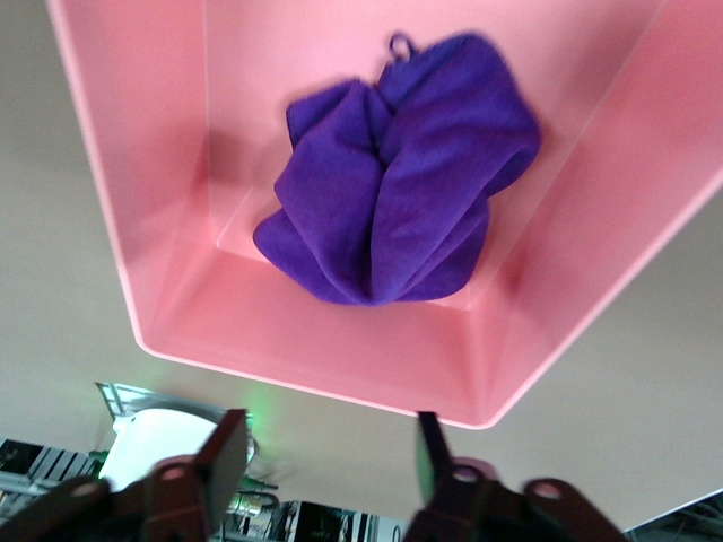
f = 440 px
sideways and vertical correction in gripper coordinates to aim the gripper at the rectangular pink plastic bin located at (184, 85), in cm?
The alignment correction needed for the rectangular pink plastic bin located at (184, 85) in the gripper frame is 8.5 cm left and 15.1 cm up.
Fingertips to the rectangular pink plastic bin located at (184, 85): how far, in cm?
The fingertips are 19.5 cm from the rectangular pink plastic bin located at (184, 85).
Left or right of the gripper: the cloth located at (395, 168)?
My answer: right.
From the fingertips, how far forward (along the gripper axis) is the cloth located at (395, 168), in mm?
Around 83 mm to go.
